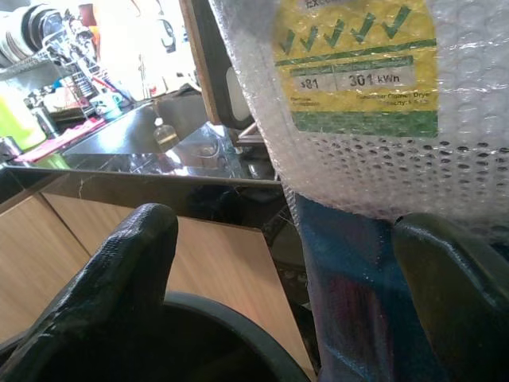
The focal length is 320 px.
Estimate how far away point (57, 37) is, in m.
1.249
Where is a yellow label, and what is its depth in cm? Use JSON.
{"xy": [355, 60], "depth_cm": 13.8}
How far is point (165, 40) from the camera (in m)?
1.146
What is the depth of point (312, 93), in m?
0.166
